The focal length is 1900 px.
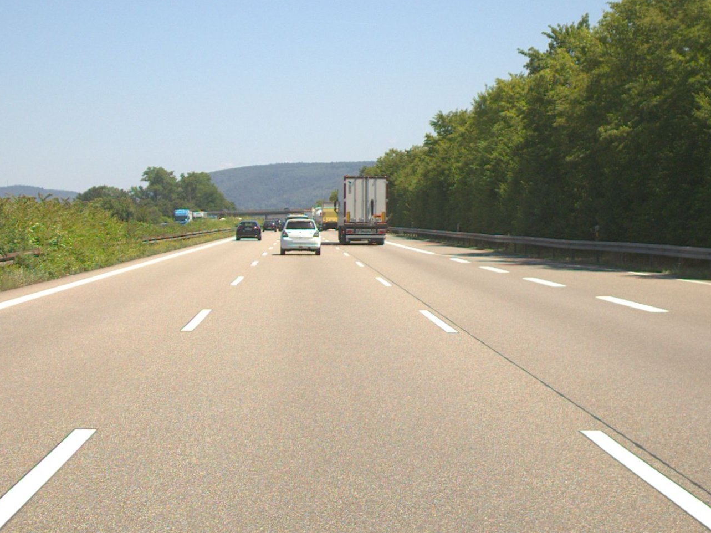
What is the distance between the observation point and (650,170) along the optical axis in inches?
2613

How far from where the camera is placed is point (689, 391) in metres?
17.1

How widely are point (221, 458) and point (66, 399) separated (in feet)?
13.1

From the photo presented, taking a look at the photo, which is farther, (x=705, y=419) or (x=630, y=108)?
(x=630, y=108)

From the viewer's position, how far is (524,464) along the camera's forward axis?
11920mm

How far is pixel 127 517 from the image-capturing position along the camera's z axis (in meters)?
9.76

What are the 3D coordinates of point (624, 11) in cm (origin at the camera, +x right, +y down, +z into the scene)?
(974, -918, 6876)

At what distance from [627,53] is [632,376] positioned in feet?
152

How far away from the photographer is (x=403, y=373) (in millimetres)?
19034

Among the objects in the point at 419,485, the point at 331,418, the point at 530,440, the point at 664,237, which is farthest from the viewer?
the point at 664,237

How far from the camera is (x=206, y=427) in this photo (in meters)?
13.8

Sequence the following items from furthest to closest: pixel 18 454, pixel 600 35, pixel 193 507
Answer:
1. pixel 600 35
2. pixel 18 454
3. pixel 193 507

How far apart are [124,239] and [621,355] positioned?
40.3 metres

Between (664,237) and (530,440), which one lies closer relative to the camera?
(530,440)

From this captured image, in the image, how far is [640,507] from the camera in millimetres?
10204

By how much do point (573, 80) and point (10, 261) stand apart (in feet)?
137

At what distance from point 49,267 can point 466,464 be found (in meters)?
33.4

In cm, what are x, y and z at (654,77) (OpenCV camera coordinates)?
(989, -622, 6294)

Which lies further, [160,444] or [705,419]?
[705,419]

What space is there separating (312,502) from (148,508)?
888 millimetres

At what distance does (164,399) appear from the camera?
16045 millimetres

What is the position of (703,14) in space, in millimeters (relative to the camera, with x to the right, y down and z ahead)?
(10689, -7703, 58384)

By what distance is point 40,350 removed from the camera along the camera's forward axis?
21.7m
